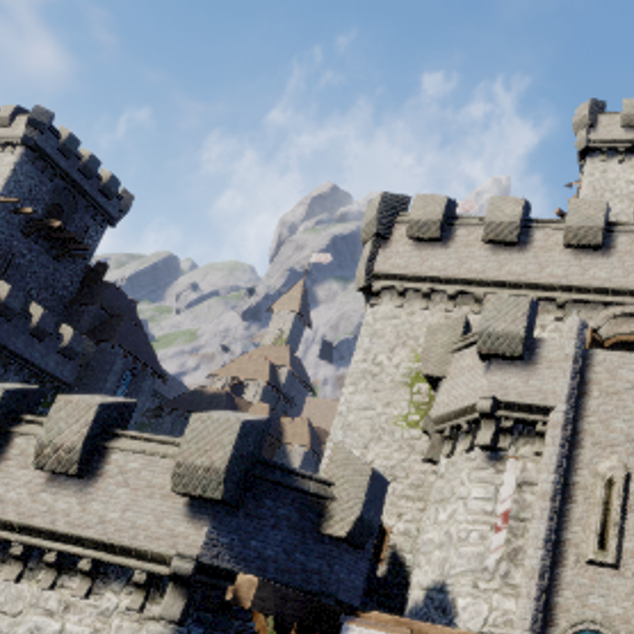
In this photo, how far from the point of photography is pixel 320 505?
1773 cm

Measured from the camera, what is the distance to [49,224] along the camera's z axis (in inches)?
2350

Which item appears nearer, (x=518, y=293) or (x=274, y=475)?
(x=274, y=475)

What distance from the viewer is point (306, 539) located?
1737 cm

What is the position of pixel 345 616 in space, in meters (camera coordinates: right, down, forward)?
(0.39, 3.71, 8.94)

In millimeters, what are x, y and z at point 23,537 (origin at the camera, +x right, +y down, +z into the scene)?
(-6687, 5228, 18571)

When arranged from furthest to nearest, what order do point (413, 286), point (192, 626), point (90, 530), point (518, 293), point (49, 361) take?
point (49, 361)
point (413, 286)
point (518, 293)
point (90, 530)
point (192, 626)

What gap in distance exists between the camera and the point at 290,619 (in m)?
8.96

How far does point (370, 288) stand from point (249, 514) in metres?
12.6

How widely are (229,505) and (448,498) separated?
6.86 metres

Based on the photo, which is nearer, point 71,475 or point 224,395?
point 71,475

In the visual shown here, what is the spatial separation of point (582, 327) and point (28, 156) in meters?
50.9

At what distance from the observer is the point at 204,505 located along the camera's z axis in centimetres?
1703

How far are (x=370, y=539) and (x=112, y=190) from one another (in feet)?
174

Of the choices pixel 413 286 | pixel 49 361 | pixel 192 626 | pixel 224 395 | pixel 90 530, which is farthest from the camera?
pixel 224 395

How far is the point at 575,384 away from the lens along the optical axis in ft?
62.3

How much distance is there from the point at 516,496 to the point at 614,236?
11012 millimetres

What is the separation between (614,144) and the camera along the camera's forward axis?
129 ft

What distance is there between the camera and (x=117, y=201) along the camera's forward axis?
6755 centimetres

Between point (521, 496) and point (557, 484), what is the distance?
1137 millimetres

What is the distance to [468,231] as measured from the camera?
27.1m

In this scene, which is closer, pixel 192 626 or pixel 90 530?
pixel 192 626

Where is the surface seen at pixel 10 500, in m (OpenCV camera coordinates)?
(-7.17, 4.48, 19.13)
